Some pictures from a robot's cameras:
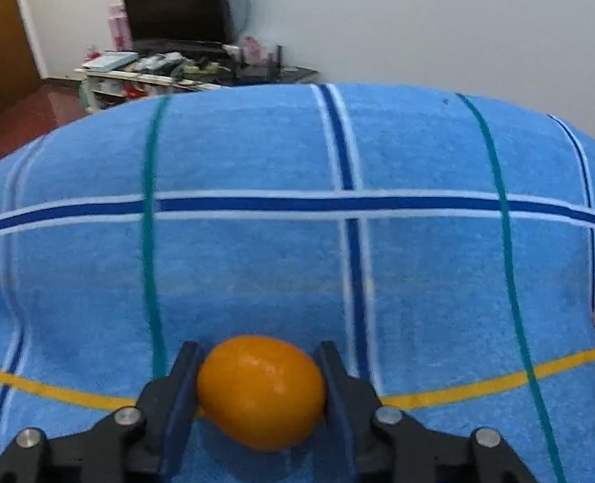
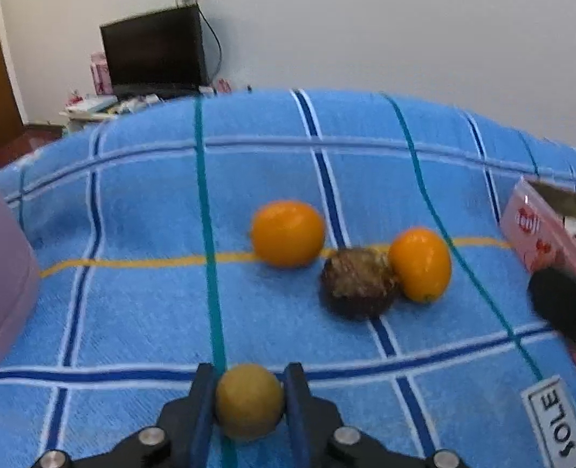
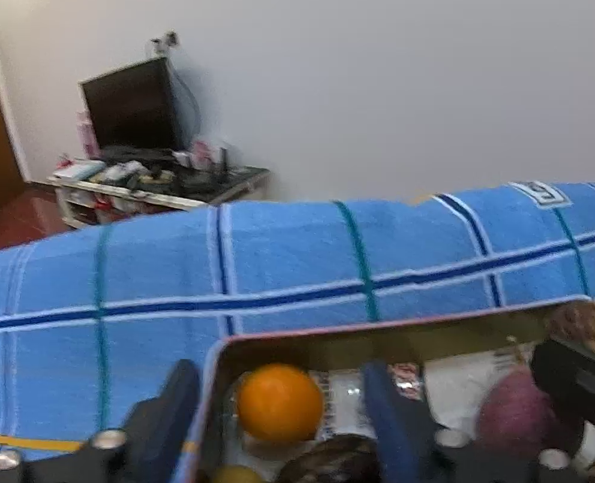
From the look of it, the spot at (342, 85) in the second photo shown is 129.1 cm from the camera.
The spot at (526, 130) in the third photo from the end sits 15.2 cm from the camera.
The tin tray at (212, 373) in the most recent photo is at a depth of 13.8 cm.
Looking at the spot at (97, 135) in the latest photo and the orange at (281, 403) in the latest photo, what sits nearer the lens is the orange at (281, 403) in the latest photo.
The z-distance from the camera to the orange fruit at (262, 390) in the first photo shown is 8.7 cm.
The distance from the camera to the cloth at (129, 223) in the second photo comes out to 19.5 cm.
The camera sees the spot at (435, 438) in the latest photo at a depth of 7.2 cm.
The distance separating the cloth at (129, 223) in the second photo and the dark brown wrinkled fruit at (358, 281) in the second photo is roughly 14.4 cm.
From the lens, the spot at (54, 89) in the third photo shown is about 220.3 cm away.
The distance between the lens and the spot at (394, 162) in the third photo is 120.4 cm.
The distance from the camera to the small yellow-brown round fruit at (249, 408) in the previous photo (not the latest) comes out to 9.3 cm.
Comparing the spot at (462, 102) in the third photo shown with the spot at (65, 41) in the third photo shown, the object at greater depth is the spot at (65, 41) in the third photo shown.
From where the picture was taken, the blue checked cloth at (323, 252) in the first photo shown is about 12.8 cm away.
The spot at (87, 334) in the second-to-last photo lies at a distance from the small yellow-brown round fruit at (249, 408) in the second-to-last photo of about 9.9 cm.
